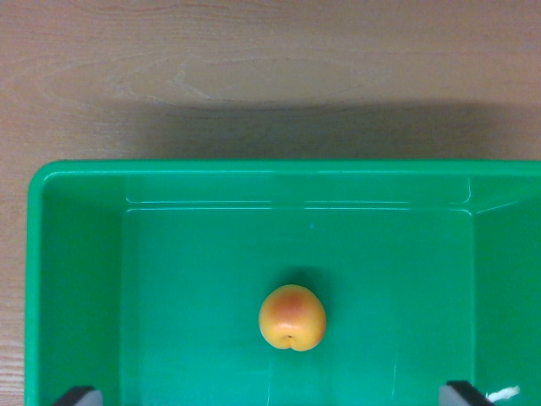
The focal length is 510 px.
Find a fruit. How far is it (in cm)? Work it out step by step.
Position in the image: (292, 313)
Endpoints: (259, 317), (325, 317)
Size in pixels = 325 - 259 = 66 px
Actual size ≈ 6.0 cm
Distance = focal length · actual size / size in pixels = 510 · 6.0 / 66 = 46.4 cm
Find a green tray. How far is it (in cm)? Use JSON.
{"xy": [156, 257], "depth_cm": 51.2}
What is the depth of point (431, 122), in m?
0.509
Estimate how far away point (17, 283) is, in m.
0.518
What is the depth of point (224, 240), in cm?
51.0
